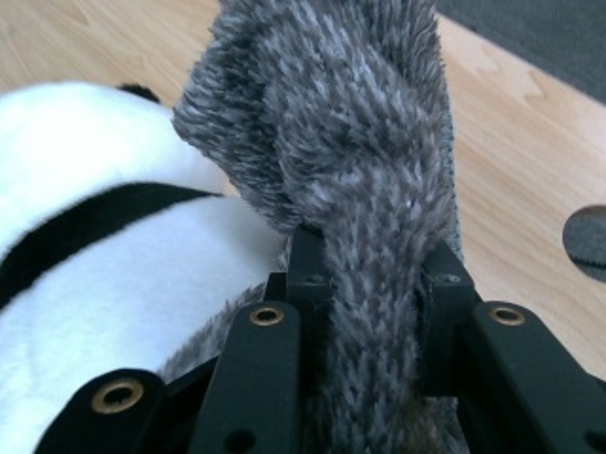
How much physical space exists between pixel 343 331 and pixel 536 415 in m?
0.034

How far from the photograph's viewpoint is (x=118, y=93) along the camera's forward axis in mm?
203

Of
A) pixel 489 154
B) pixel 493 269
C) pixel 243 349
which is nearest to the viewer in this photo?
pixel 243 349

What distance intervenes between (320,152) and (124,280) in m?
0.086

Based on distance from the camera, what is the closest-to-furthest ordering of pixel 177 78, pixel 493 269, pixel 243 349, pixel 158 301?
pixel 243 349 → pixel 158 301 → pixel 493 269 → pixel 177 78

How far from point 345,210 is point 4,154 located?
0.165 meters

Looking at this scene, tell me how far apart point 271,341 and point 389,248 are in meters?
0.028

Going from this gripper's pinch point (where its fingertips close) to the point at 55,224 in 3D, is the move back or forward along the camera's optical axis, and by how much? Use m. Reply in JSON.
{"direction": "forward", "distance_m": 0.046}

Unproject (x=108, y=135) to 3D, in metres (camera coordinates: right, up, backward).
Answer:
(-0.082, 0.039, -0.180)

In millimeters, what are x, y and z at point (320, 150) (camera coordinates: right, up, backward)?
(4, 15, -83)

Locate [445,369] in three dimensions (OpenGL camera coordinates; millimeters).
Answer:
(27, -27, -76)

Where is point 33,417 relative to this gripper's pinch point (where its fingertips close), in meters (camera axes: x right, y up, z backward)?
(-0.088, -0.045, -0.002)

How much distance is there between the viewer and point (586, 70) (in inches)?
40.15

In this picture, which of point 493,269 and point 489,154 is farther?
point 489,154

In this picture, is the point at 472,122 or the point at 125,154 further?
the point at 472,122

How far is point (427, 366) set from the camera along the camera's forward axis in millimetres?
76

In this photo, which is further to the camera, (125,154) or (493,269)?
(493,269)

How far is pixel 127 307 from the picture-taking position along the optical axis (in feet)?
0.425

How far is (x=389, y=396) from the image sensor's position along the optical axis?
0.071 m

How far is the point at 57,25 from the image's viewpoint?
379mm

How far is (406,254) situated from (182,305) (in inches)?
2.51

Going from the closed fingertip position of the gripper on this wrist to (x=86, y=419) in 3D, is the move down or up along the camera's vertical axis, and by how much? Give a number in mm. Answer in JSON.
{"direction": "down", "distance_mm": 18}

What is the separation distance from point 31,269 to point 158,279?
48 mm

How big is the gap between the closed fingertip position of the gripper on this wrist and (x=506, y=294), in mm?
153

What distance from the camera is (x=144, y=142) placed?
0.183 metres

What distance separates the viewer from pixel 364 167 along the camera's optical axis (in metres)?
0.081

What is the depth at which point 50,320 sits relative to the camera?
5.11 inches
